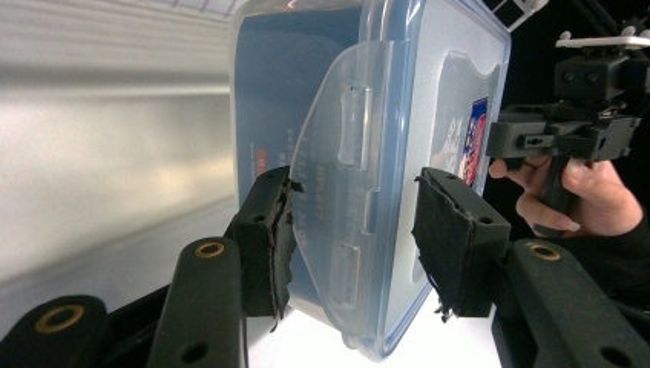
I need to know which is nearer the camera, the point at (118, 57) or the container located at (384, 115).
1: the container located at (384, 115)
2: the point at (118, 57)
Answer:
1
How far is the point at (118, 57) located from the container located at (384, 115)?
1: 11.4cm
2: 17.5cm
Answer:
2
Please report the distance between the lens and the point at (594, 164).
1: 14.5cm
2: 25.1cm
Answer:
2
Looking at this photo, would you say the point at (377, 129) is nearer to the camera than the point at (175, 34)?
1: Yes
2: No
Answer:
1
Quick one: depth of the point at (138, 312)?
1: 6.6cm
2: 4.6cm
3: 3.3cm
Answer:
1
